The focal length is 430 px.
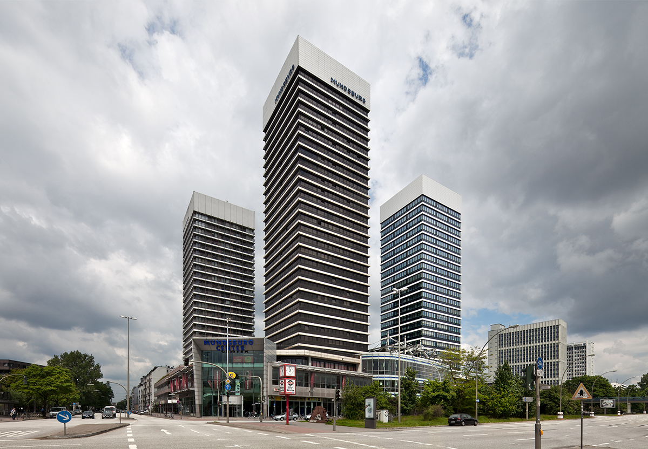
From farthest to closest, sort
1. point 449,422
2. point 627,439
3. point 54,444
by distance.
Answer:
point 449,422
point 627,439
point 54,444

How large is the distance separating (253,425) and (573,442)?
2801 cm

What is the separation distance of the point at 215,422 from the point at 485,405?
121 feet

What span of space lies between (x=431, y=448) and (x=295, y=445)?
256 inches

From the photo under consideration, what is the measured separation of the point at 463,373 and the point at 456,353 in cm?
296

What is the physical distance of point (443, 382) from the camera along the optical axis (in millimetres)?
55344

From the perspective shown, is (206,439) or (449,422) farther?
(449,422)

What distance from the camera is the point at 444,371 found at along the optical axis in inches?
2876

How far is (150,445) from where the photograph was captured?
1938 centimetres

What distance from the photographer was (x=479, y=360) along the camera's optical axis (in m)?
64.3

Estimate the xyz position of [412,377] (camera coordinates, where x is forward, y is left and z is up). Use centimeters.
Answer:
(6134, -1268, -2198)

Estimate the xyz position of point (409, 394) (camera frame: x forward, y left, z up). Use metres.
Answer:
(59.09, -11.77, -23.57)

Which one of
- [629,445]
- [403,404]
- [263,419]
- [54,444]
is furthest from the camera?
[263,419]

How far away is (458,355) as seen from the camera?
6556cm

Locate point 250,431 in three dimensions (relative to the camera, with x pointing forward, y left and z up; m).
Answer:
(33.12, 5.72, -16.06)

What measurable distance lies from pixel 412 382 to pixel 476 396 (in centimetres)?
1030

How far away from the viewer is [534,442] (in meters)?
24.5

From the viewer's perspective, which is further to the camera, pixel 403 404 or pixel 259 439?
pixel 403 404

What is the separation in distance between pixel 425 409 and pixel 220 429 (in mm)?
28713

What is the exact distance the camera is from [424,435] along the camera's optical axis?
29.7 metres

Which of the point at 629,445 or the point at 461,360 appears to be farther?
the point at 461,360

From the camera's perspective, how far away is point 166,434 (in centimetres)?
2753

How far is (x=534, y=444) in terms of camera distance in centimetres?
2280
